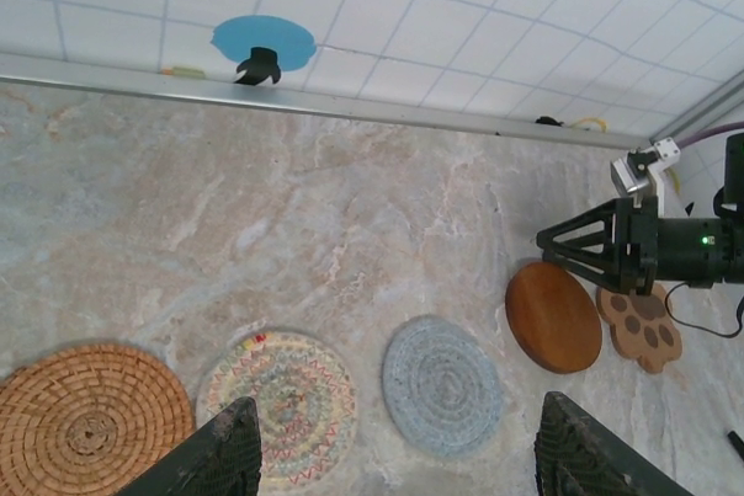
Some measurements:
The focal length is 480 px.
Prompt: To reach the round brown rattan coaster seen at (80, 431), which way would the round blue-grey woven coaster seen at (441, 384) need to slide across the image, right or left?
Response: left

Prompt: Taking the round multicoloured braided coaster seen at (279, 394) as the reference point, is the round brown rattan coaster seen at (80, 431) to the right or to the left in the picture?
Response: left

